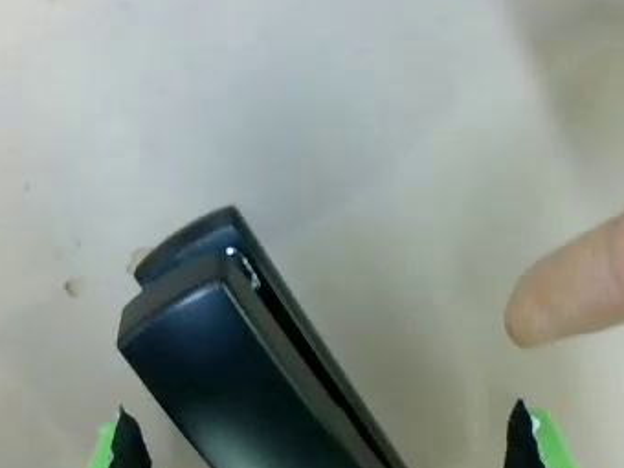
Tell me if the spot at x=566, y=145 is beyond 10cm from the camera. Yes
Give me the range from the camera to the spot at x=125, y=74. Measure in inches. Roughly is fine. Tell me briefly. In this image, the depth of the spot at x=125, y=74 is roughly 7in.
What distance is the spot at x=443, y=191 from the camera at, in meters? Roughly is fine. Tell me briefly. The depth of the spot at x=443, y=191 is 0.18m.
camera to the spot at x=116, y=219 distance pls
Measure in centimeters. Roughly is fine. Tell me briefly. From where the picture was taken, the spot at x=116, y=219 is about 18cm away.
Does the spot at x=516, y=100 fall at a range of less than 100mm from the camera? No
